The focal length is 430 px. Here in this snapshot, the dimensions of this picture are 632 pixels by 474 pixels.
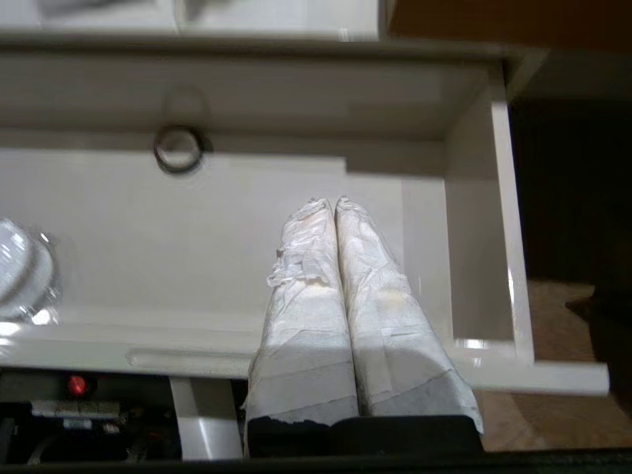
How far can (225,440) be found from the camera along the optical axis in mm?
598

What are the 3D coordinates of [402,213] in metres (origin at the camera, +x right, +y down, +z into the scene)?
(0.106, -0.029, 0.534)

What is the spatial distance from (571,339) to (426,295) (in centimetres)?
58.0

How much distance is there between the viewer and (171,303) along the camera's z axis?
19.81 inches

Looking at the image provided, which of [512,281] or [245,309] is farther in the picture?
[245,309]

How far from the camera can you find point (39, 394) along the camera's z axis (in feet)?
2.001

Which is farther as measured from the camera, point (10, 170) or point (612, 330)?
point (612, 330)

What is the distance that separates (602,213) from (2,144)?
3.747 feet

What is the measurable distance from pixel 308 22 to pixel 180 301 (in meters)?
0.334

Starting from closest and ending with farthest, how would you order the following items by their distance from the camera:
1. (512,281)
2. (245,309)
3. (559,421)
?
(512,281)
(245,309)
(559,421)

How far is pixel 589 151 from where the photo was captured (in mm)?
1020

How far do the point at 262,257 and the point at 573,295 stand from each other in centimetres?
74.1

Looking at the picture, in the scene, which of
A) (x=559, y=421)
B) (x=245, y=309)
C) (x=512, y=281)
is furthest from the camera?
(x=559, y=421)

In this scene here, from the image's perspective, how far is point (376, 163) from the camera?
55.1 centimetres

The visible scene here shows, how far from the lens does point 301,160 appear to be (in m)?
0.550

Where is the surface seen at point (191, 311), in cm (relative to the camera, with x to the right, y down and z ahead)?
(-14.8, 8.9, 50.1)

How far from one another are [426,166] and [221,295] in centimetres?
30.2

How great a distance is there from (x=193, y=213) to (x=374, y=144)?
247 millimetres

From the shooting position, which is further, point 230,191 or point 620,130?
point 620,130

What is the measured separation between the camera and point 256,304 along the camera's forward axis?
50.3cm

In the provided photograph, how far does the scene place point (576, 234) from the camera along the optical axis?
3.158 ft

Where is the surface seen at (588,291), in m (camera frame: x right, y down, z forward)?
(0.577, 0.116, 0.930)

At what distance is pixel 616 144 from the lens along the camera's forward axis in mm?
1026
